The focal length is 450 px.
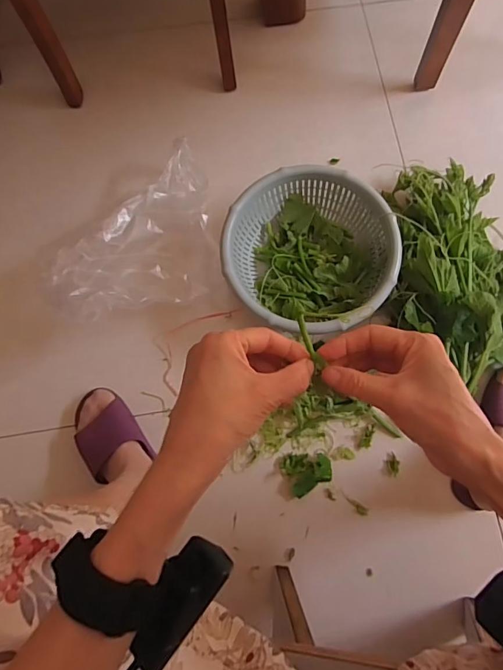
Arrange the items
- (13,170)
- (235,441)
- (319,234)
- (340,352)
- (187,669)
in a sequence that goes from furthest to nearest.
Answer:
(13,170)
(319,234)
(187,669)
(340,352)
(235,441)

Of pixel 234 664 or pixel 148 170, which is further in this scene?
pixel 148 170

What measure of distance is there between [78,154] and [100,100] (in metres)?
0.135

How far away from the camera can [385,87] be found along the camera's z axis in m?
0.876

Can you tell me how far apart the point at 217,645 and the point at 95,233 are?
55.9 cm

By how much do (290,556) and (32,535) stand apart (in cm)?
46.9

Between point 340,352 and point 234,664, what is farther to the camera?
point 234,664

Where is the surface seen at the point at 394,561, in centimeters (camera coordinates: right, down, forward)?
(22.0, 33.5, 70.2)

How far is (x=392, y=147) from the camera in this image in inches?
33.18

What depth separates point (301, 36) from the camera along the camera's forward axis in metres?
0.927

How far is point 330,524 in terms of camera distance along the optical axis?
2.377 feet

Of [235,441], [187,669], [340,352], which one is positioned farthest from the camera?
[187,669]

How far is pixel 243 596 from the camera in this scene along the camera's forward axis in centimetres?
70.9

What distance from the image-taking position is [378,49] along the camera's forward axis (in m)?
0.891

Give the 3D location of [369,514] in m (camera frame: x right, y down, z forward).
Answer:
(0.188, 0.271, 0.717)

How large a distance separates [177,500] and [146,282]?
54.3cm

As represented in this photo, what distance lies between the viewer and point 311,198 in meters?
0.793

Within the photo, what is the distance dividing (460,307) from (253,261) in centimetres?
35.6

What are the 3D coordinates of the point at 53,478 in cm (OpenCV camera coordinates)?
(-30.5, 21.6, 77.2)

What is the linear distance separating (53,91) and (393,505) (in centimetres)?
102.4

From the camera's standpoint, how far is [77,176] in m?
0.879

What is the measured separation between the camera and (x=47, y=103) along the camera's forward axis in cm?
91.3
